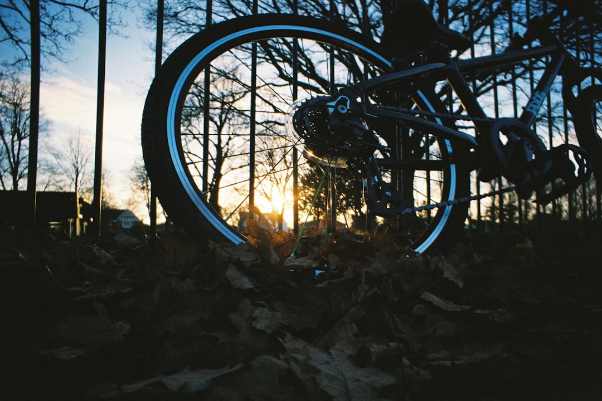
Guess how far the fallen leaf @ (x=181, y=380) is from the lens. Reply in plain English. Answer: 38 cm or so.
In three-dimensional space, how far apart are the spot at (x=350, y=294) and the fallen leaf @ (x=181, y=380)? Reply in plain English. Answer: Just about 23 cm.
how far away is the spot at (x=92, y=326) from the camera in this shot
Reply in plain English. Answer: 44 cm.
From this vantage point, how far off is the spot at (x=350, y=294)? Reply in plain English. Answer: 51 cm, roughly.
Quick one: depth of the spot at (x=70, y=328)? Reply in plain English. Answer: Estimated at 44 cm.
What's the z-distance of the spot at (x=174, y=297) from the camera? Reply in plain English. Answer: It's 49 cm away.
Between the spot at (x=92, y=326) and the spot at (x=174, y=297), what's the distance? Reply in plain English. Answer: Looks like 9 cm.
